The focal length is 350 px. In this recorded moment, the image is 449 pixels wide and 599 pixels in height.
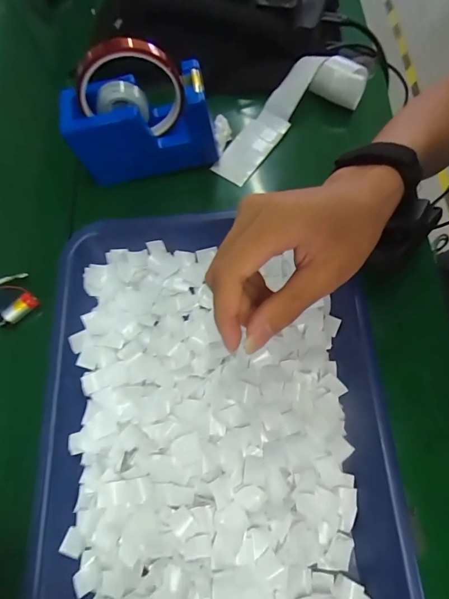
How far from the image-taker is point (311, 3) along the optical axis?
370 millimetres

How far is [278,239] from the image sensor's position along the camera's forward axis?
0.573ft

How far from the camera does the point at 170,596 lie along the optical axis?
236mm

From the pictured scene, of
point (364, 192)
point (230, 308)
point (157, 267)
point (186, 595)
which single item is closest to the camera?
point (230, 308)

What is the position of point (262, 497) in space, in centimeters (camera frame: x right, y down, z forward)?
(2.7, 13.9, 24.3)

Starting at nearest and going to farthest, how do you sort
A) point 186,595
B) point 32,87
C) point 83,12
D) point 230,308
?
point 230,308 < point 186,595 < point 83,12 < point 32,87

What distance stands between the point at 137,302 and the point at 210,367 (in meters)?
0.09

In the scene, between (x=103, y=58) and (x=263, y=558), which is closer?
(x=263, y=558)

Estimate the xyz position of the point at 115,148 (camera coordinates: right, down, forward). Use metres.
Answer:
(-0.100, -0.139, 0.318)

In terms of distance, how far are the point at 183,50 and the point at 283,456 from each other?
1.390ft

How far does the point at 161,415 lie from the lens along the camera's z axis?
0.891ft

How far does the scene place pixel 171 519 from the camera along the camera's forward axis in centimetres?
24.4

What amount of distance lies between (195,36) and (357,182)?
0.26 metres

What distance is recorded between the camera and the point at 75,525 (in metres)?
0.25

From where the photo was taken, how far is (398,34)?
147.2cm

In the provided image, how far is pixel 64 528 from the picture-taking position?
0.25 metres

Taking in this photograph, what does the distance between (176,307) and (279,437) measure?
0.452 feet

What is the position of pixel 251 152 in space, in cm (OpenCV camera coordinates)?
(2.9, -15.5, 36.6)

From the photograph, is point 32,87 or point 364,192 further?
point 32,87

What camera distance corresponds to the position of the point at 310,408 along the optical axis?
270mm

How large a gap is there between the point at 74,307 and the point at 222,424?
0.513 ft

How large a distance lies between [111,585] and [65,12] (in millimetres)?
647

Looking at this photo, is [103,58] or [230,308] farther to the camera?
[103,58]
